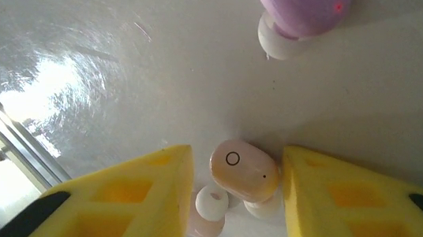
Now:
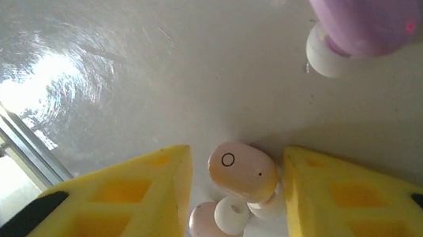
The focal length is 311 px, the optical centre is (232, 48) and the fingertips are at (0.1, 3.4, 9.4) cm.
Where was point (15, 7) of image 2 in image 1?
[8, 11]
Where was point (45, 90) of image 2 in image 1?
[41, 91]
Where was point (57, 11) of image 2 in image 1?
[46, 13]
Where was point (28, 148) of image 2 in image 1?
[28, 151]
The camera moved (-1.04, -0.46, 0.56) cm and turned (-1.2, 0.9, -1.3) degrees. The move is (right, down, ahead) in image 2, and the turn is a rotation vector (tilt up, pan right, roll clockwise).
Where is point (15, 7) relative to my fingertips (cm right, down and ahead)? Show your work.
In image 1: (8, 11)
Lens distortion: small
With the camera's turn undone = (8, 11) rotated by (1.2, -0.9, 1.3) degrees = (1, -1)
Disparity in x = 1 - 15 = -14 px
Pixels from centre = 1 - 232 = -231 px
Depth = (focal length × move right - pixels from centre × move ahead) / disparity = (311 × (-1.04) - (-231) × 0.56) / (-14) = (-323.44 - (-129.36)) / (-14) = -194.08 / (-14) = 13.9 cm
Right of the camera = (x - centre x) × depth / focal length = (15 - 232) × 13.9 / 311 = -9.7 cm
Down from the camera = (y - centre y) × depth / focal length = (7 - 48) × 13.9 / 311 = -1.8 cm
From the fingertips = (right, down, depth) - fingertips = (-9.7, -1.8, 13.9) - (0.1, 3.4, 9.4) = (-9.8, -5.2, 4.5) cm
Between the fingers? no
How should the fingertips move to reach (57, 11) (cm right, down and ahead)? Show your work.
In image 1: (46, 13)
Lens distortion: small
With the camera's turn undone = (46, 13) rotated by (1.2, -0.9, 1.3) degrees = (40, 2)
Disparity in x = 40 - 57 = -17 px
Pixels from centre = 40 - 232 = -192 px
Depth = (focal length × move right - pixels from centre × move ahead) / disparity = (311 × (-1.04) - (-192) × 0.56) / (-17) = (-323.44 - (-107.52)) / (-17) = -215.92 / (-17) = 12.7 cm
Right of the camera = (x - centre x) × depth / focal length = (57 - 232) × 12.7 / 311 = -7.1 cm
Down from the camera = (y - centre y) × depth / focal length = (11 - 48) × 12.7 / 311 = -1.5 cm
From the fingertips = (right, down, depth) - fingertips = (-7.1, -1.5, 12.7) - (0.1, 3.4, 9.4) = (-7.2, -4.9, 3.3) cm
Between the fingers? no
